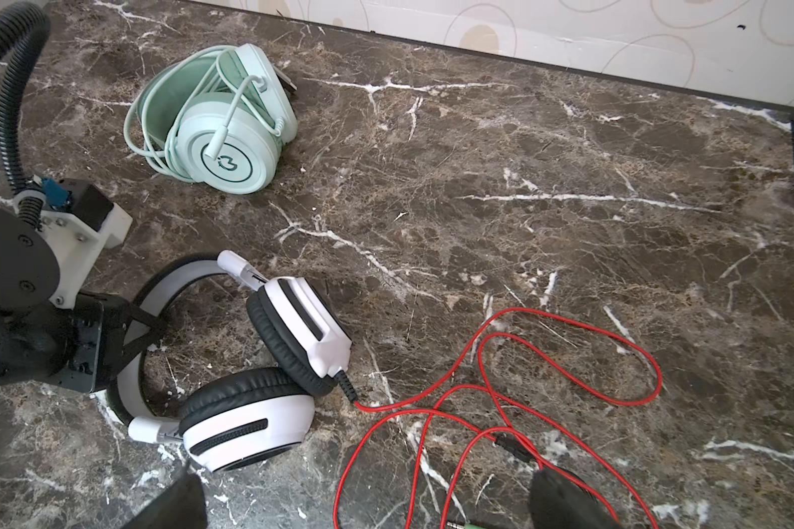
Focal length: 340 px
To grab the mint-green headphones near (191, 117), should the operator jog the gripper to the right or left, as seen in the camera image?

left

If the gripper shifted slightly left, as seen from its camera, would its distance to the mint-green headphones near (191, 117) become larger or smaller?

smaller

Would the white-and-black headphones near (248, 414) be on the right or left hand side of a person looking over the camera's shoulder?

left

